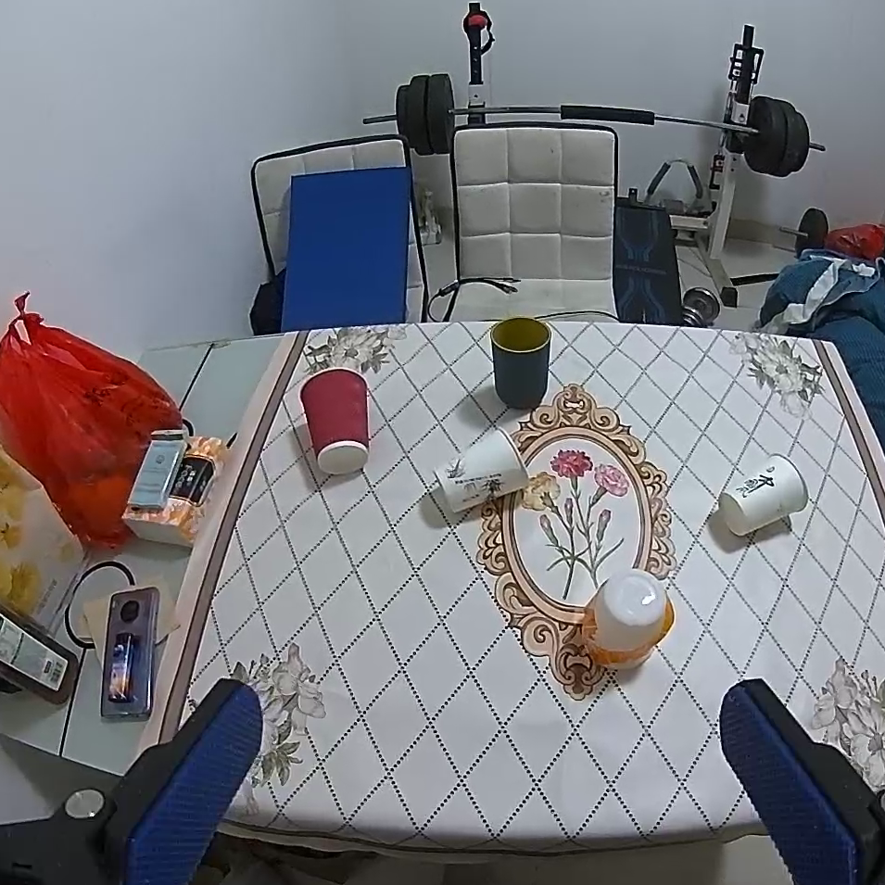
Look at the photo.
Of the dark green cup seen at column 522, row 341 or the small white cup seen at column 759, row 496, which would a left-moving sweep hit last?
the dark green cup

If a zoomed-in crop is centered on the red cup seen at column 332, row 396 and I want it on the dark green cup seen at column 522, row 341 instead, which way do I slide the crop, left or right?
right

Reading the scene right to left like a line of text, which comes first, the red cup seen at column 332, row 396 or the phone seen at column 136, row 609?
the red cup

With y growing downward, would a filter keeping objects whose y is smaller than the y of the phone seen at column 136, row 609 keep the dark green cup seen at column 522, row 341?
yes

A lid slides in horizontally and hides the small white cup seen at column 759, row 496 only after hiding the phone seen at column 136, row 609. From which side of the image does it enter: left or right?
left

